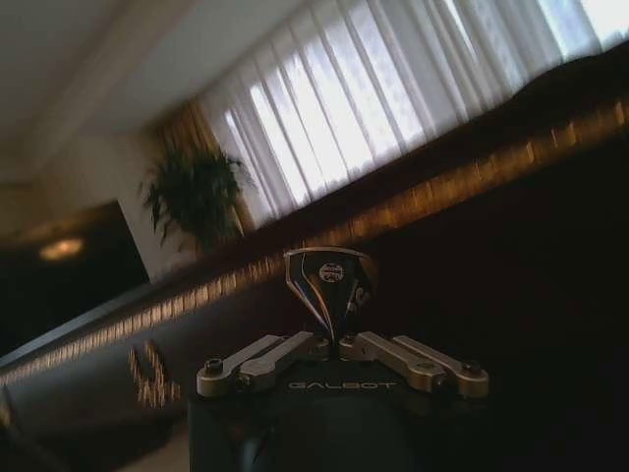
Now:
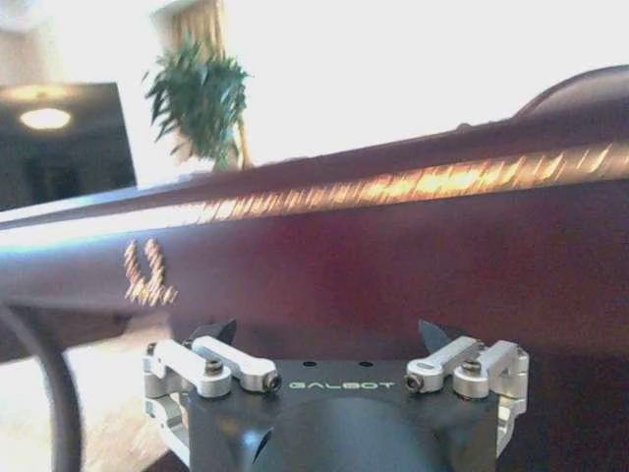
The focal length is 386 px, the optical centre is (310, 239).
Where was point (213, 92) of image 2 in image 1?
[205, 186]
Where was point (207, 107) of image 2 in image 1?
[202, 201]
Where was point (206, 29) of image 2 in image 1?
[188, 133]
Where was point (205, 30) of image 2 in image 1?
[187, 135]
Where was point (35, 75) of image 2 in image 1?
[47, 212]
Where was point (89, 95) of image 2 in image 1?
[97, 217]
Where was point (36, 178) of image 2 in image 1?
[59, 307]
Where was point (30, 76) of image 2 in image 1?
[43, 214]
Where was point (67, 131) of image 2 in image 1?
[84, 254]
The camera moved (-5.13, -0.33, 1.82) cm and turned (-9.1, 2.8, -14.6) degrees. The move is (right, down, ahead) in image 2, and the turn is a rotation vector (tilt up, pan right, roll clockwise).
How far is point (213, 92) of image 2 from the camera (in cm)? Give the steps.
Same point in image 1: (205, 186)
Lens distortion: small
With the camera's turn undone = (205, 186) rotated by (9.1, -2.8, 14.6) degrees = (206, 92)
Disparity in x = 206 - 213 = -7 px, too small to triangulate
Depth ≈ 226.3 cm
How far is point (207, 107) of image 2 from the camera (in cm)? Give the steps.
Same point in image 1: (202, 201)
Lens distortion: small
With the camera's turn undone = (202, 201) rotated by (9.1, -2.8, 14.6) degrees = (199, 107)
Disparity in x = 199 - 207 = -8 px, too small to triangulate
Depth ≈ 229.1 cm
